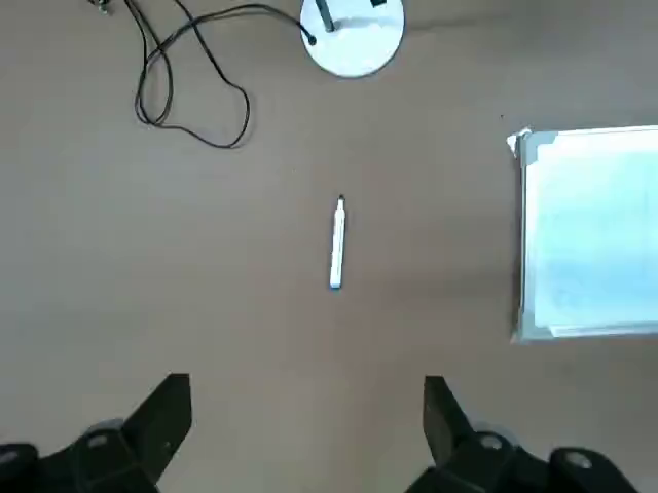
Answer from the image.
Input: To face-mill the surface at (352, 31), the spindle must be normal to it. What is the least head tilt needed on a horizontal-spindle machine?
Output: ~85°
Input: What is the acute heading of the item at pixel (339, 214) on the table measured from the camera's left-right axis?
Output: ~86°
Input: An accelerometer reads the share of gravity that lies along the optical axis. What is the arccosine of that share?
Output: ~8°
